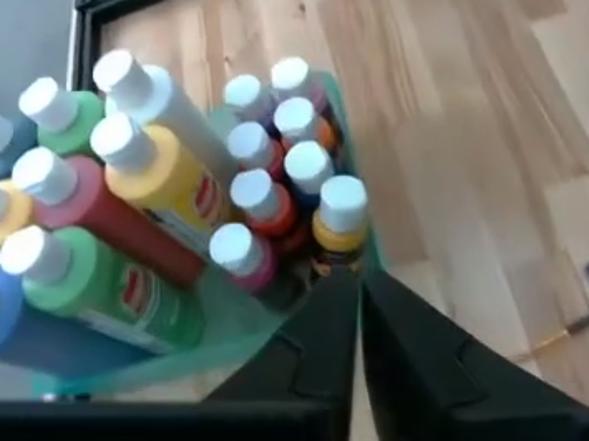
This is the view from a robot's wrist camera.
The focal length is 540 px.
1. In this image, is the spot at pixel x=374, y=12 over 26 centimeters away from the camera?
yes
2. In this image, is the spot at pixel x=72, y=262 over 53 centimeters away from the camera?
no
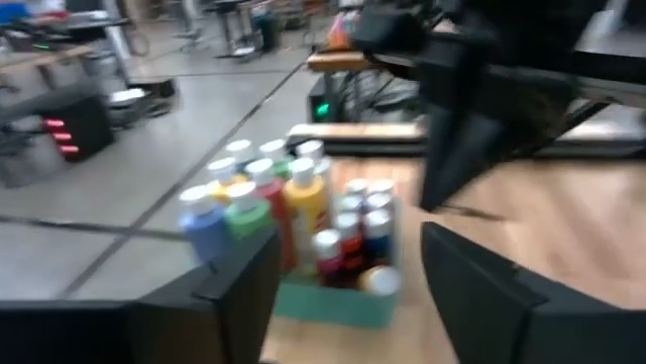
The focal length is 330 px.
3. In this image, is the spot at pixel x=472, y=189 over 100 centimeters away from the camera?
no
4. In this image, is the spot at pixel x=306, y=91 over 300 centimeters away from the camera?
yes
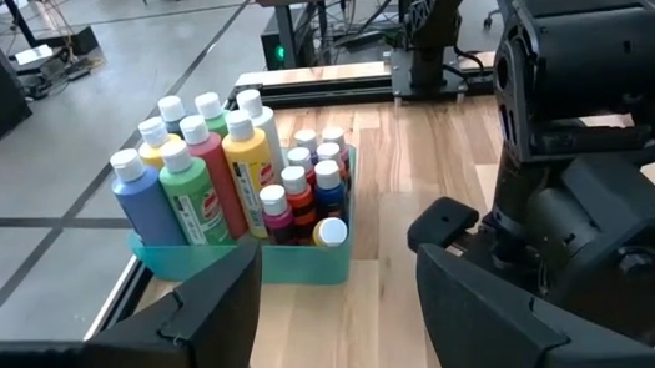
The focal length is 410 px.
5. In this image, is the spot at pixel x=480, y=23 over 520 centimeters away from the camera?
no
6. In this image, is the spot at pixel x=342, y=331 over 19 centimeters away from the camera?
yes
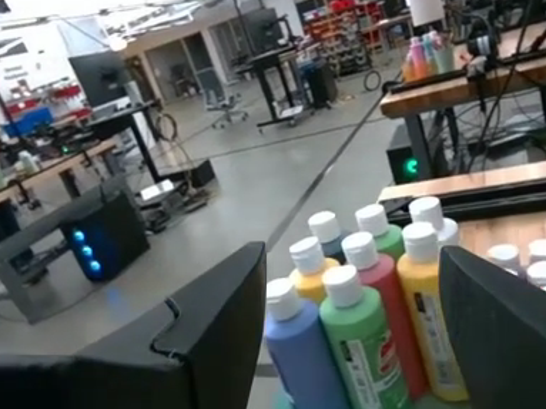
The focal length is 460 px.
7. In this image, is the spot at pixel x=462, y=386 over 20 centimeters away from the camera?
yes
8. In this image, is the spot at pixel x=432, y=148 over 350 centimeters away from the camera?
no
